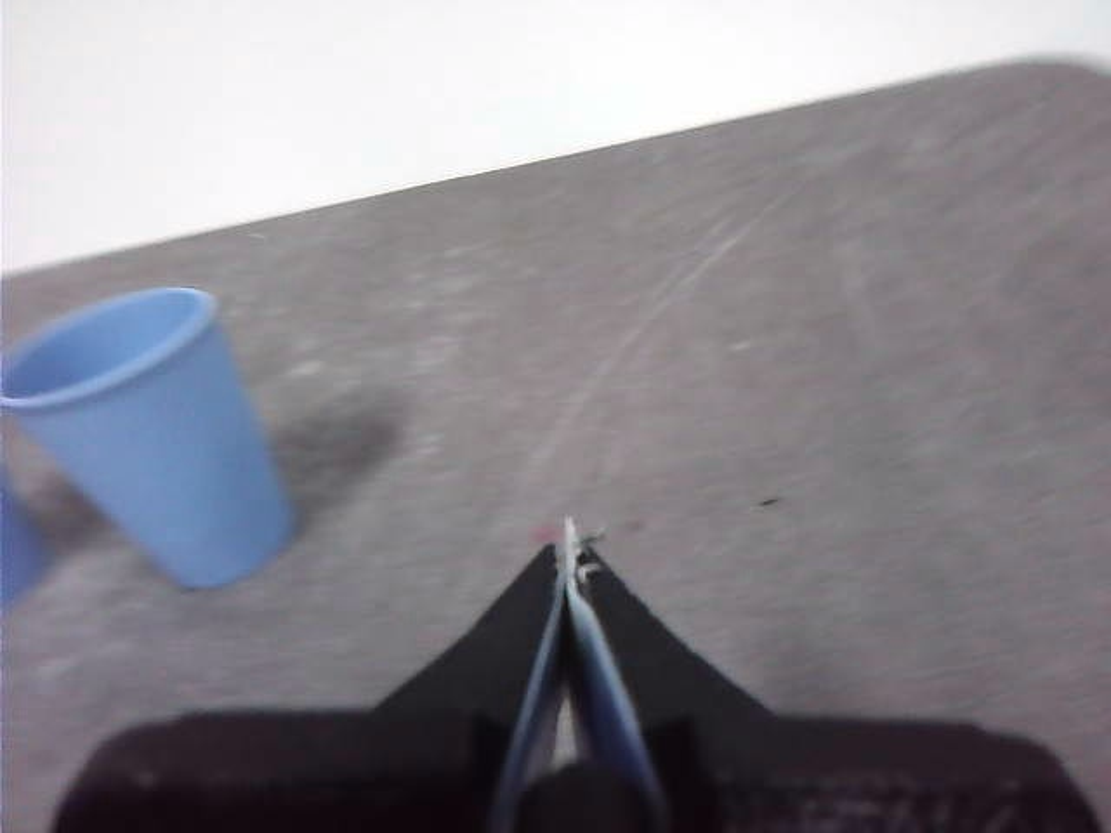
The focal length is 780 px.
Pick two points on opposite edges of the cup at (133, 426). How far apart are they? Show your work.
Actual span: about 12.3 cm
Endpoints: (90, 306), (192, 585)
Span in the image = sqrt((192 - 90)^2 + (585 - 306)^2) = 297 px
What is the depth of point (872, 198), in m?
0.50
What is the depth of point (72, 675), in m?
0.31
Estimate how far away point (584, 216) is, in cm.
59.1
